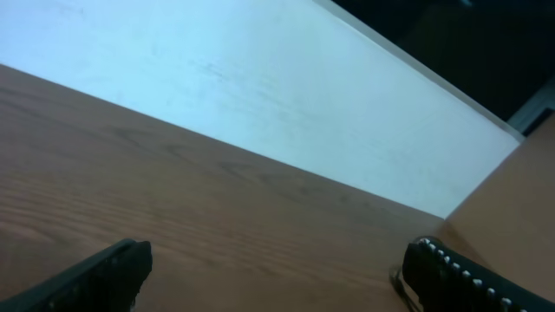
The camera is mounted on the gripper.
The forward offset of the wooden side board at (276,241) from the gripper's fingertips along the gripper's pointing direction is 28 centimetres.
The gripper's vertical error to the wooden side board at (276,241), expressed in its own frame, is 26 centimetres down.
